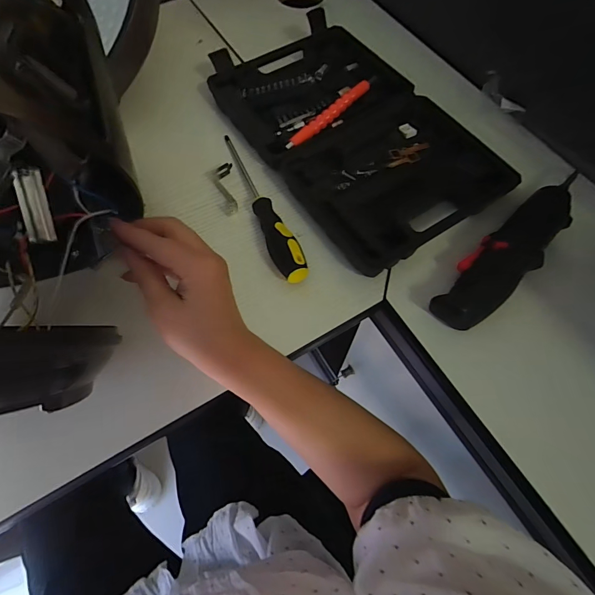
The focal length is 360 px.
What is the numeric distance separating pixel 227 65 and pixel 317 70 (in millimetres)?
119

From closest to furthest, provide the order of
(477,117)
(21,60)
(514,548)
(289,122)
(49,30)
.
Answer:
(21,60), (49,30), (514,548), (289,122), (477,117)

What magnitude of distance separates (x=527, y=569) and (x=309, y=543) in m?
0.262

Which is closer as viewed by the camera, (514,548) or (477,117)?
(514,548)

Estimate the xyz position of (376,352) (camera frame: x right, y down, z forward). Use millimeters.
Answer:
(120, 84, 551)

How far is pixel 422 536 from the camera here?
0.250 metres

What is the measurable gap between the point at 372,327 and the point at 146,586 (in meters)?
0.434

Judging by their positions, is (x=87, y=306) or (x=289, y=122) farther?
(x=289, y=122)

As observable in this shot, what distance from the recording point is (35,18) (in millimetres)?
210

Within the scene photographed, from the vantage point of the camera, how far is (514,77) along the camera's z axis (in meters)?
0.440

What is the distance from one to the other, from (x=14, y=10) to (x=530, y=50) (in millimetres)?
499

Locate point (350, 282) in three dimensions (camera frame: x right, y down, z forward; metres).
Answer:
(0.055, -0.016, 0.374)

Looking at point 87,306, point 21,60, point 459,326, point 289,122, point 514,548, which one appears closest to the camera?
point 21,60

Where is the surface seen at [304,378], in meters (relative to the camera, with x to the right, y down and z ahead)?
(0.006, 0.070, 0.311)

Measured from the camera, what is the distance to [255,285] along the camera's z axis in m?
0.374

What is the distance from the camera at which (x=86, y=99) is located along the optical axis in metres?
0.235

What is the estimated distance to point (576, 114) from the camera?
46.4cm

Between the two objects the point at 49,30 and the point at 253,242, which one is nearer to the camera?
the point at 49,30

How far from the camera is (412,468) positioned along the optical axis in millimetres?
321

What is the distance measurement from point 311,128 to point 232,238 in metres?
0.163

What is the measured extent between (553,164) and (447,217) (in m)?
0.171

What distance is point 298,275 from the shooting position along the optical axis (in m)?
0.351

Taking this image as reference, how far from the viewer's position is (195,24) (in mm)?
560
